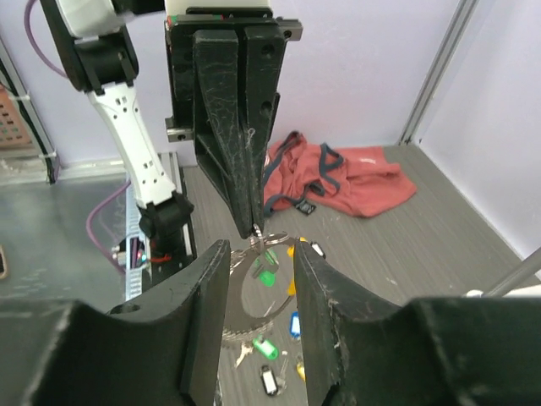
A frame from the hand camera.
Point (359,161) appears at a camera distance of 0.879 m.
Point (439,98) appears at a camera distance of 0.925 m.
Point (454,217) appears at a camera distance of 0.809 m.
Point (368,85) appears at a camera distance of 0.895 m.
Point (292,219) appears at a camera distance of 0.764 m.
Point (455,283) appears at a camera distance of 0.677 m.
